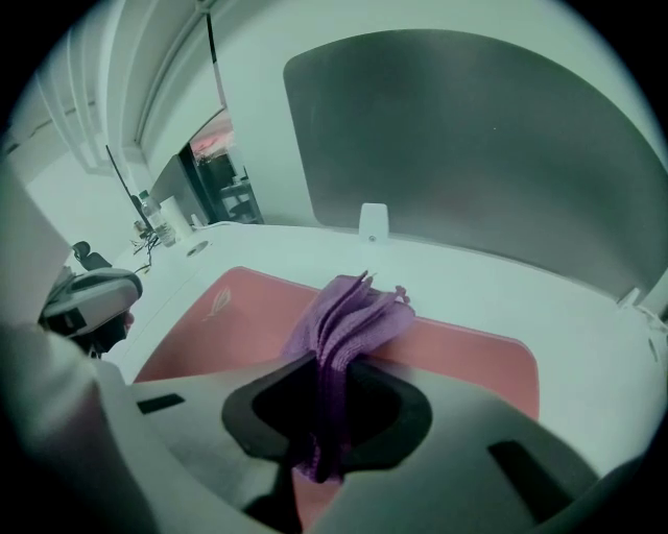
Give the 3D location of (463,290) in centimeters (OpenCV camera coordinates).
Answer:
(13.9, 1.9, 14.1)

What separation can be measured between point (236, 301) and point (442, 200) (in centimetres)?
27.0

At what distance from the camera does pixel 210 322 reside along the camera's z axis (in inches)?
6.09

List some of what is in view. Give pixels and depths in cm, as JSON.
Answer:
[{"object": "cloth", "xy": [344, 313], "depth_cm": 10.6}]

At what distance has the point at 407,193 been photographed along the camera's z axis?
0.533ft

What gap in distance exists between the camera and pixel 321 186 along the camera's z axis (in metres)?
0.200

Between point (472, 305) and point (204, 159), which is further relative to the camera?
point (204, 159)

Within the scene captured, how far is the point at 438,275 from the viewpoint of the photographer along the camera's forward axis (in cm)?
16.2

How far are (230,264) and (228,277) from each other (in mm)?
42

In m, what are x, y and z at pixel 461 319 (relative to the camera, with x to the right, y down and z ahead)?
(0.118, 0.044, 0.119)

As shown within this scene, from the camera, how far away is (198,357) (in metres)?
0.123

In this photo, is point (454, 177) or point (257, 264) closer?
point (454, 177)

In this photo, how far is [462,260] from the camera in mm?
171

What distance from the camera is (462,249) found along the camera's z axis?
179 mm

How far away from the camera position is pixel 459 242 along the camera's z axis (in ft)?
0.567

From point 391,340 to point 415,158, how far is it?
179mm

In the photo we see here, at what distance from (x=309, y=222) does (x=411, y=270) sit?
1.633 ft

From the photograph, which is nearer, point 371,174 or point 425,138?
point 425,138
